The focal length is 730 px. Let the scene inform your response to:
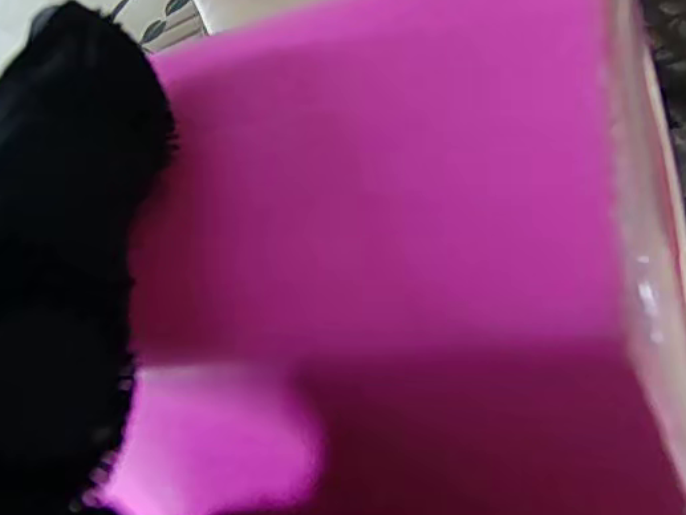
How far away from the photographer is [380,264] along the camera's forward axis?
0.262 ft

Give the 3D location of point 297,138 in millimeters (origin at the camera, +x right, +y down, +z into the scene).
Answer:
(-6, -15, 91)

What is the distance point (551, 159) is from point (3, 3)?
3.186ft

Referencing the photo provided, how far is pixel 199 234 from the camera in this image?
91 mm

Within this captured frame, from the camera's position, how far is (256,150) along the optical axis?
0.304 feet

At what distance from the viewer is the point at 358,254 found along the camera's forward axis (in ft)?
0.267

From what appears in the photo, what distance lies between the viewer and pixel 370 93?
8.9 cm

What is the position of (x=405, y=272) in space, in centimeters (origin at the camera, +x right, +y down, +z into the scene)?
(0.7, 0.2, 7.8)

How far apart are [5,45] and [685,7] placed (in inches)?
33.18

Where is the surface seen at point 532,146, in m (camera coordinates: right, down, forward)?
(0.020, -0.012, 0.077)

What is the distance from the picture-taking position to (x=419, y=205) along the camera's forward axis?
80 millimetres

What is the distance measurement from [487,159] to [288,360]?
31 millimetres

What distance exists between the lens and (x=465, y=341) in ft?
0.240

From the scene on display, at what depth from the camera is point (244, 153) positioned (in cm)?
9.3

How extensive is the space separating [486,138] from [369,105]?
0.63 inches

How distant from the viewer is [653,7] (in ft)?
0.659
